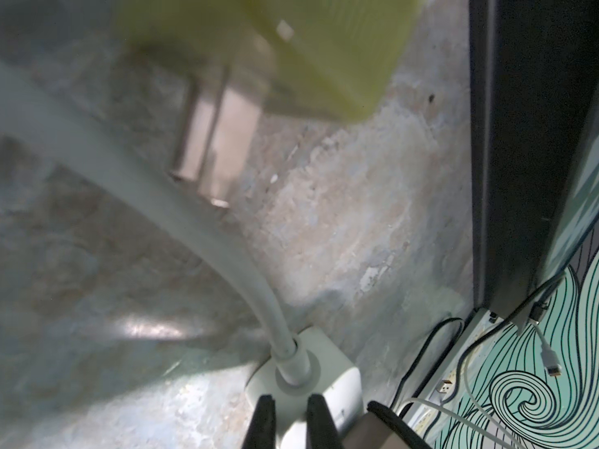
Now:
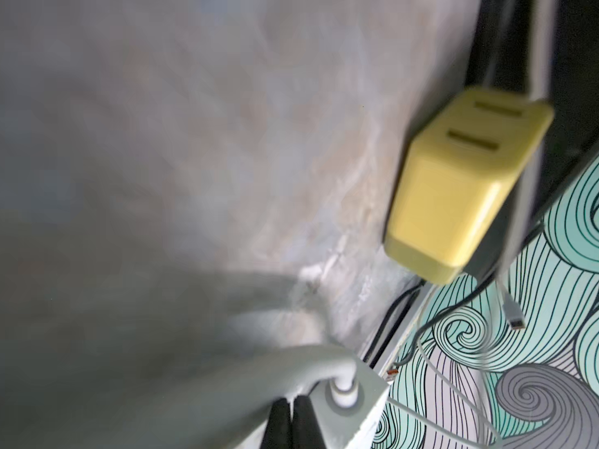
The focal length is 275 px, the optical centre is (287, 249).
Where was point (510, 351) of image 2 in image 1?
[585, 431]
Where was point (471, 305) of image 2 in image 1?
[533, 372]
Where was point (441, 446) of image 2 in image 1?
out of view
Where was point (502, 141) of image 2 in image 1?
moved
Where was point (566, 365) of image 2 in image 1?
out of view
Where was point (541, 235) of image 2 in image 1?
out of view
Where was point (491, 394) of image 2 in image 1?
out of view
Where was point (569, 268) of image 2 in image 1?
out of view
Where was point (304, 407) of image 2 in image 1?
on the gripper
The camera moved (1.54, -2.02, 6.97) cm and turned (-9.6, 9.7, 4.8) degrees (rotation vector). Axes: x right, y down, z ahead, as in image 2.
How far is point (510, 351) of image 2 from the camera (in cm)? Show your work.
Same point in image 1: (585, 431)
Lens distortion: small, but non-square pixels can throw off triangulation
Depth by eye ≈ 54.5 cm
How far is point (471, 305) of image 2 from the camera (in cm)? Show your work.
Same point in image 1: (533, 372)
Lens distortion: small, but non-square pixels can throw off triangulation
Depth by eye ≈ 57.7 cm
